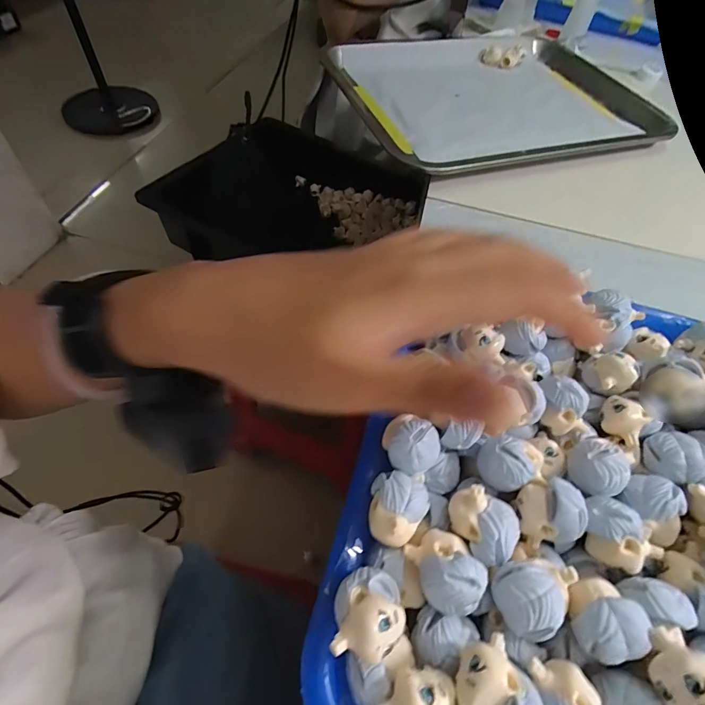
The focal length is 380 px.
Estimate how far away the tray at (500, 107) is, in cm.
44.5
